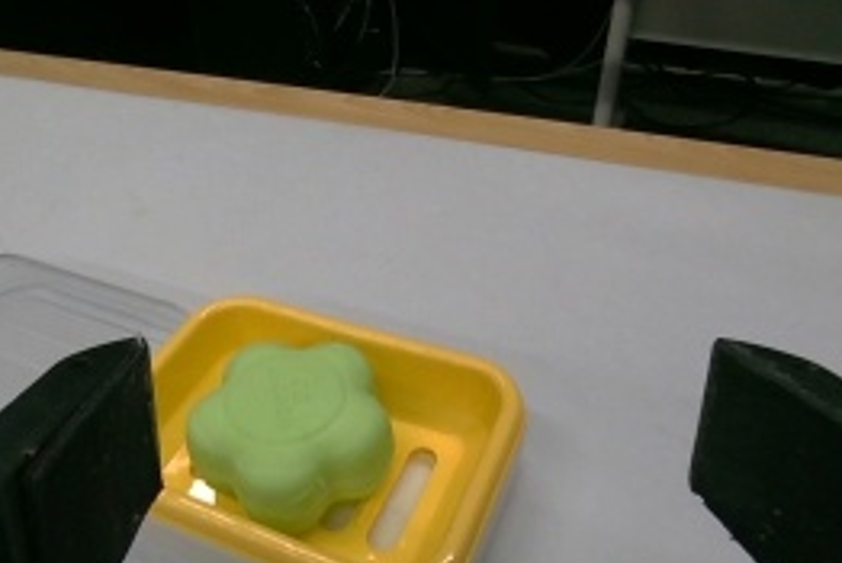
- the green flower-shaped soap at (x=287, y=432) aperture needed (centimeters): 6.0
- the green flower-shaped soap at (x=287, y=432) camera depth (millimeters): 207
